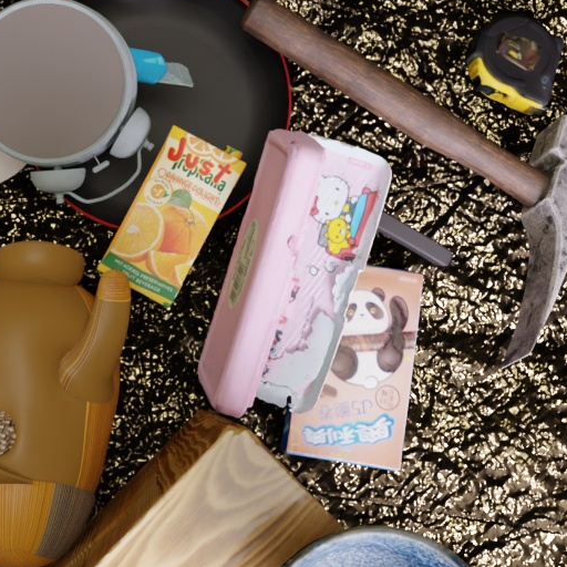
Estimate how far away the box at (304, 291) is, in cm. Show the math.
Opposite edges: (323, 137), (237, 417)
True size: about 20.8 cm
Size in the image = sqrt((323 - 237)^2 + (417 - 137)^2) = 293 px
Focal length: about 1020 px
Depth = focal length * true size / size in the image = 1020 * 20.8 / 293 = 72.4 cm
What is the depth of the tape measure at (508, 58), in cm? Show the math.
Opposite edges: (468, 54), (552, 91)
True size: about 7.4 cm
Size in the image = sqrt((552 - 468)^2 + (91 - 54)^2) = 92 px
Depth = focal length * true size / size in the image = 1020 * 7.4 / 92 = 82.0 cm
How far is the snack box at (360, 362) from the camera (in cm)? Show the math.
Opposite edges: (371, 265), (339, 462)
True size: about 15.3 cm
Size in the image = sqrt((371 - 339)^2 + (462 - 265)^2) = 200 px
Depth = focal length * true size / size in the image = 1020 * 15.3 / 200 = 78.0 cm
